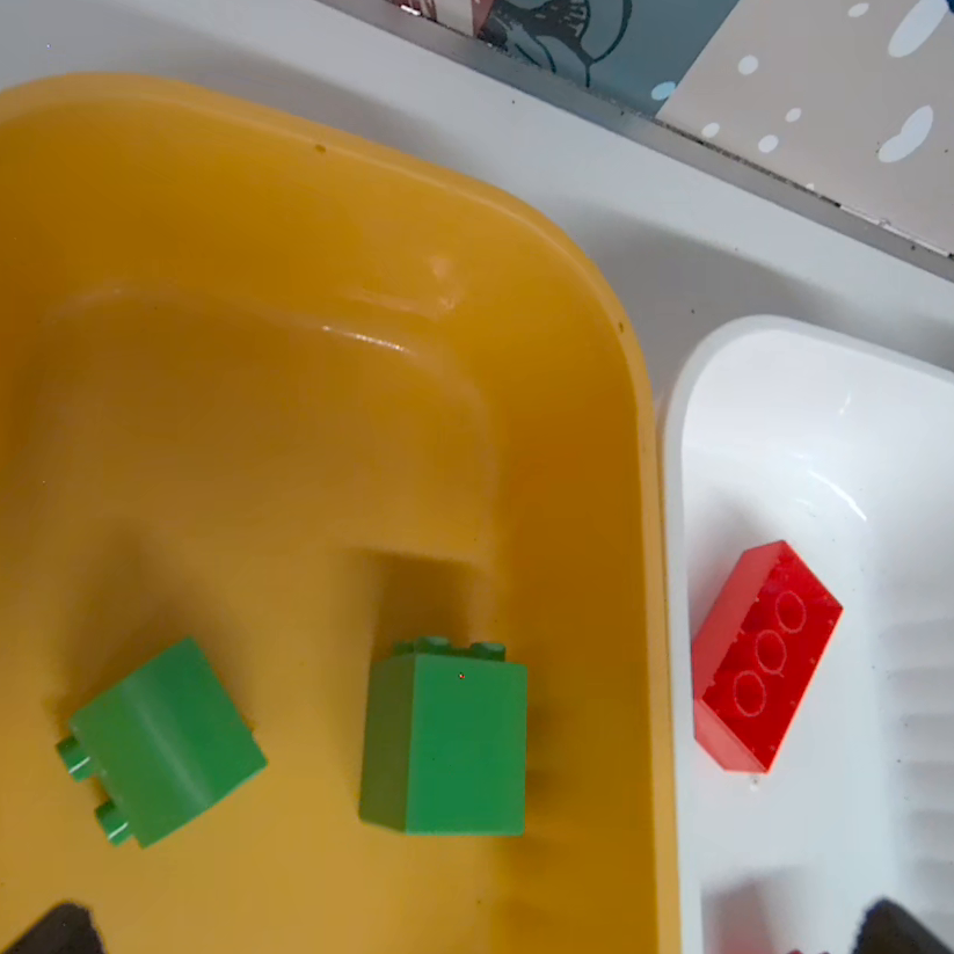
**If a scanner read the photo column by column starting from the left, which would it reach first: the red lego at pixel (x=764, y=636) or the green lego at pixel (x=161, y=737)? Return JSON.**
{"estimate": "the green lego"}

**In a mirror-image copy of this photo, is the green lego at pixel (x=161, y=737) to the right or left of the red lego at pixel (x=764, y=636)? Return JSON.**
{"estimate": "right"}

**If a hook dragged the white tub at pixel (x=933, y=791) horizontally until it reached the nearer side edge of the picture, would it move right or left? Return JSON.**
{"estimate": "right"}

